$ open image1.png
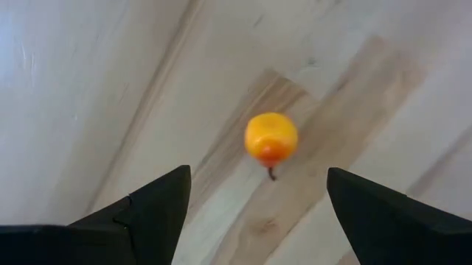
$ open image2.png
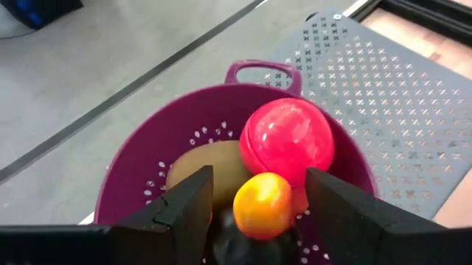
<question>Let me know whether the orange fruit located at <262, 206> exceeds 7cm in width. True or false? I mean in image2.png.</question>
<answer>False</answer>
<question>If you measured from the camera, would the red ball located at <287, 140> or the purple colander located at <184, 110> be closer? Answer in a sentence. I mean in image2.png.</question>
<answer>Looking at the red ball located at <287, 140> and the purple colander located at <184, 110>, the camera sits closer to the red ball.</answer>
